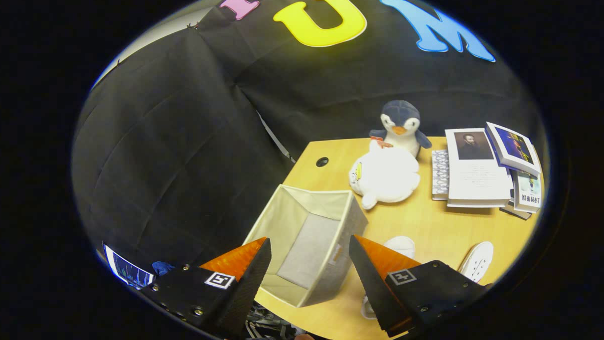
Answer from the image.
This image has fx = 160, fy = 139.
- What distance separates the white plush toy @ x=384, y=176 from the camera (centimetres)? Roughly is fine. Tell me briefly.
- Looks like 36 cm.
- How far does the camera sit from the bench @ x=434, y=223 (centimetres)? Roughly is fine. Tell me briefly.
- It's 28 cm away.
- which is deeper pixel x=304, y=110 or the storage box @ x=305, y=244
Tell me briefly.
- My answer is pixel x=304, y=110.
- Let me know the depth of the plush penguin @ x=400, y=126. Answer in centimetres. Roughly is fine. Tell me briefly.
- 34 cm, roughly.
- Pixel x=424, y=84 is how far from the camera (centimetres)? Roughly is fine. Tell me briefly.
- 35 cm.
